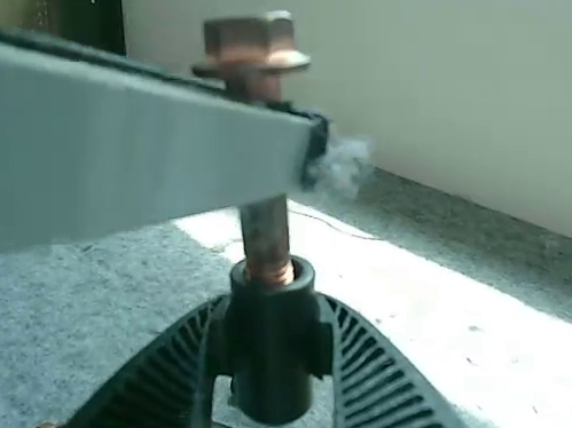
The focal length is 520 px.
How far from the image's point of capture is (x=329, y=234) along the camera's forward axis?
16.74 inches

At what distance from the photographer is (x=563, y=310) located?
14.11 inches

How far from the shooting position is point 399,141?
0.523 metres

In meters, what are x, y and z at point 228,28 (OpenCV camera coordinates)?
(-0.010, -0.033, 0.093)

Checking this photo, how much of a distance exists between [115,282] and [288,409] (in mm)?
258

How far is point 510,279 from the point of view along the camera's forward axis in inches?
15.18

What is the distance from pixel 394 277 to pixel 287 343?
27.7 centimetres

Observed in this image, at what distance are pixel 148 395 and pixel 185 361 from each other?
0.011 m

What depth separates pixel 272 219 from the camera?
0.106 metres

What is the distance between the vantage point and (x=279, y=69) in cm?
9.3

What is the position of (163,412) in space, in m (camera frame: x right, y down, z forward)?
(-0.020, 0.033, 0.087)

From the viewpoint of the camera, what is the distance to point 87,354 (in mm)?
295

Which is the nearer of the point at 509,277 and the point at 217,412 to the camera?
the point at 217,412

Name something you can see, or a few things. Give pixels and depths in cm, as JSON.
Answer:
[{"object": "sleeve", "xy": [269, 367], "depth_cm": 11.6}]

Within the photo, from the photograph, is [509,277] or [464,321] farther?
[509,277]

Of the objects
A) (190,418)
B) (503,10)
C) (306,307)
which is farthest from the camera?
(503,10)

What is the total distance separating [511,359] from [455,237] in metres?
0.140

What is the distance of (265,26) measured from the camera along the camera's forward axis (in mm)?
91
